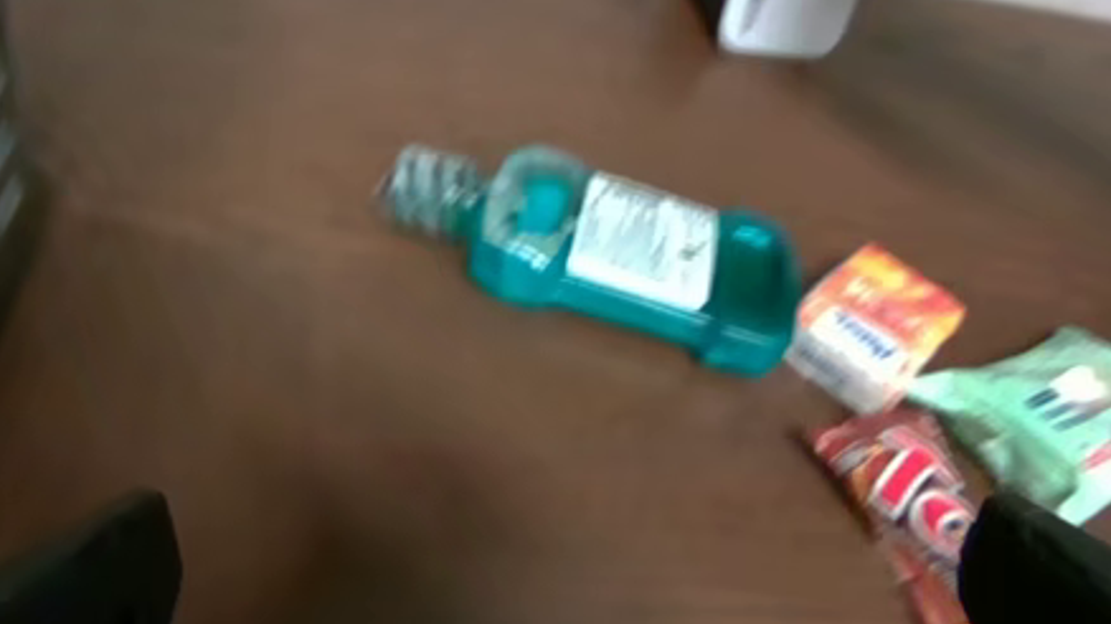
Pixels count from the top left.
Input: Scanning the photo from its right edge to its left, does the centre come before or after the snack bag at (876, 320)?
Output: After
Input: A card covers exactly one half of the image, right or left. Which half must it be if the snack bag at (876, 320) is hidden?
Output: Right
